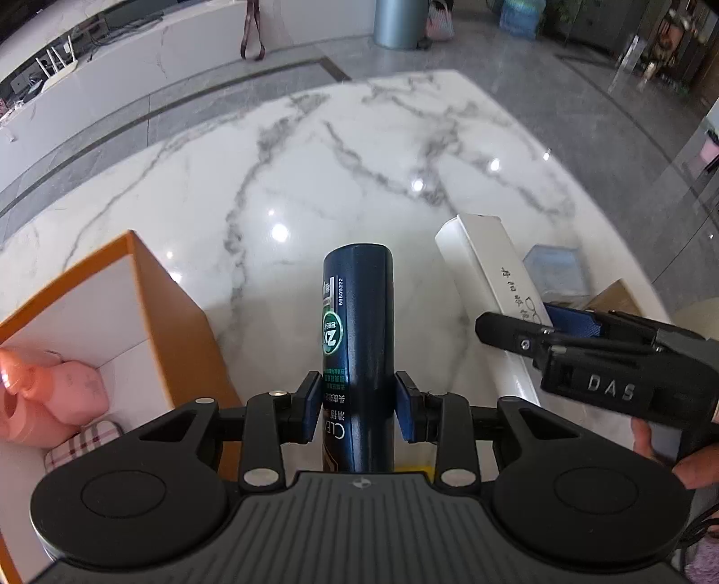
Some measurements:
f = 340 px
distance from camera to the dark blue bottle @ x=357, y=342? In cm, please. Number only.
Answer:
12.9
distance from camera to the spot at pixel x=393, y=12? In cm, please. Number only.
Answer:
102.2
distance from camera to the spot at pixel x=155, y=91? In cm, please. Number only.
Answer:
102.5
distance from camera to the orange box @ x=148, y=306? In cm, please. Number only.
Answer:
13.1
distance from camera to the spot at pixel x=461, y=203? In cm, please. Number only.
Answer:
30.2
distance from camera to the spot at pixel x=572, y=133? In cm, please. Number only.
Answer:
101.0
